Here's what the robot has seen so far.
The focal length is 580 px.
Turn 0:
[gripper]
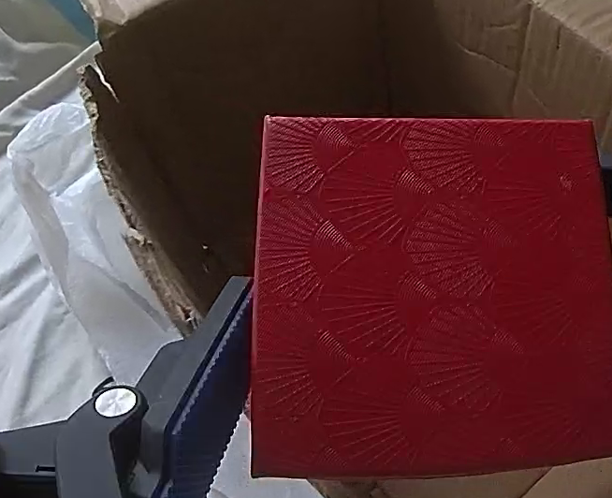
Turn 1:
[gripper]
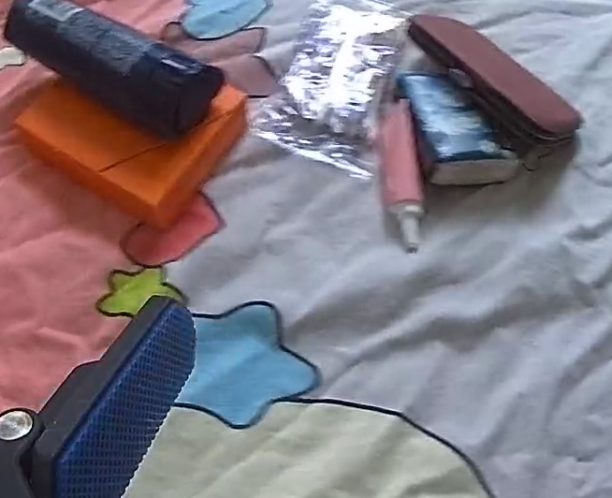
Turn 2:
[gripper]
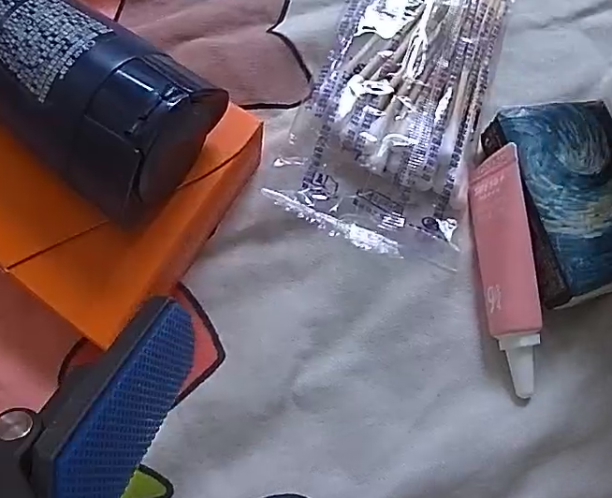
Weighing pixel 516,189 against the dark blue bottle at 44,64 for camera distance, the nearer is the dark blue bottle at 44,64.
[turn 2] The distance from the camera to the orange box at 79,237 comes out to 5.7 inches.
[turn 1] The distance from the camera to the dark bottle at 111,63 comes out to 9.7 inches.
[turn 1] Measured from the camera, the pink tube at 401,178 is 10.4 inches away.
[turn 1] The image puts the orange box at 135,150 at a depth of 10.1 inches.
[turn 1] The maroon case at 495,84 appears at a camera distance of 10.4 inches.
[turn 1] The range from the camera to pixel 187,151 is 10.2 inches.
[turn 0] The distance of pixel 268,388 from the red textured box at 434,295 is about 1.3 inches.
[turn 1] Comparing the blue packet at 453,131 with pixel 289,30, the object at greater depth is pixel 289,30.
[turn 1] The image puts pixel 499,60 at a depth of 11.6 inches.
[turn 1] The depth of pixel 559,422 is 8.6 inches.
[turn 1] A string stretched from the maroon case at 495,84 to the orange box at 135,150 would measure 7.0 inches.
